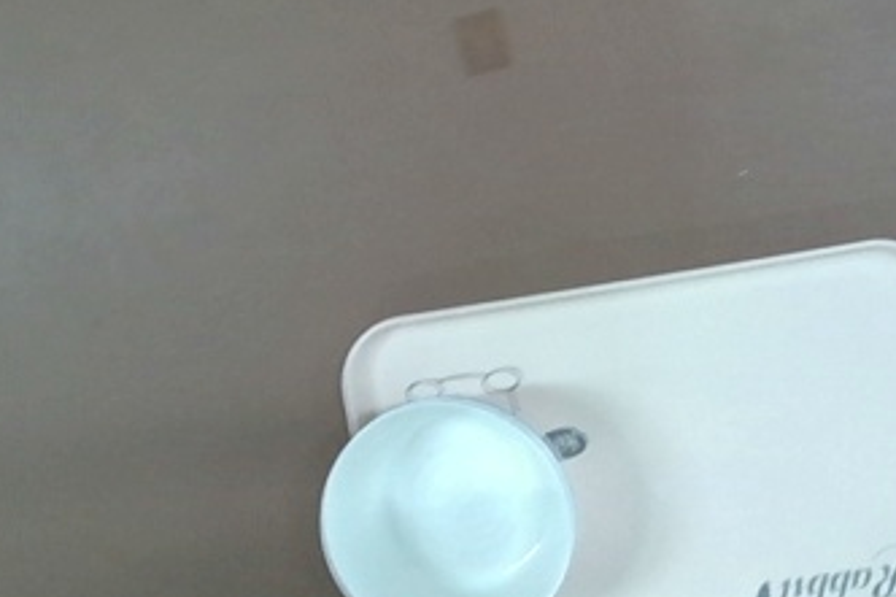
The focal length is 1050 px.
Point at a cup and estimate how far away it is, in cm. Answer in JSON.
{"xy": [443, 495], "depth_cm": 53.0}
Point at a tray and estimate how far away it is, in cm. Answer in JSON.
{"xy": [775, 479], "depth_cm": 53.2}
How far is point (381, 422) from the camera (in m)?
0.497
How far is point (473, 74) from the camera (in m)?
0.525
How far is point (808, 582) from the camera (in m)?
0.536
